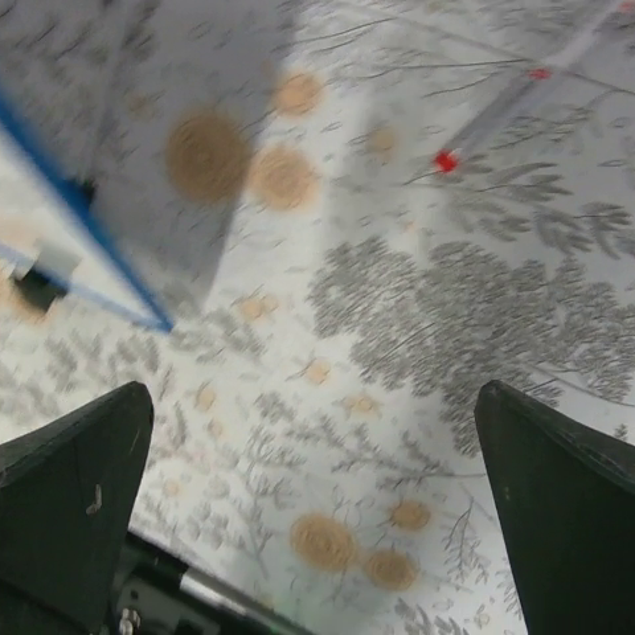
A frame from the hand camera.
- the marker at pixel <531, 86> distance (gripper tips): 0.170 metres
